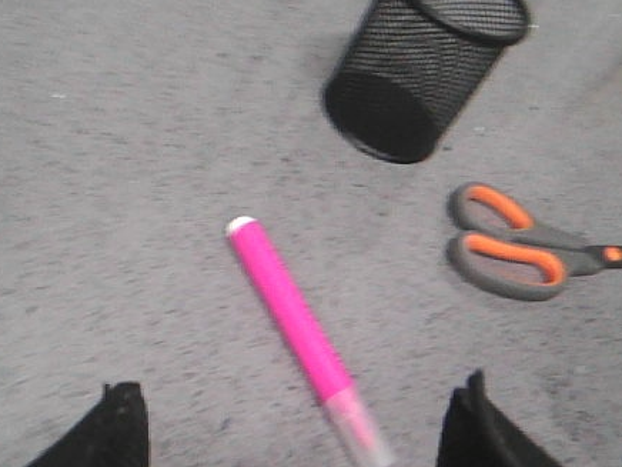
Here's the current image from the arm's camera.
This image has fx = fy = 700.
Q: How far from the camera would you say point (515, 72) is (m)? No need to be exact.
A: Approx. 0.55 m
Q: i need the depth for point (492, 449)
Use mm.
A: Approx. 92 mm
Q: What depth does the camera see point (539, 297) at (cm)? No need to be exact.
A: Approx. 39 cm
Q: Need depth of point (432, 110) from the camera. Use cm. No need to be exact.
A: Approx. 40 cm
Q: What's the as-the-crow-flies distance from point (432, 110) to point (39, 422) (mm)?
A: Approx. 257 mm
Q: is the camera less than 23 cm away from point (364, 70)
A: No
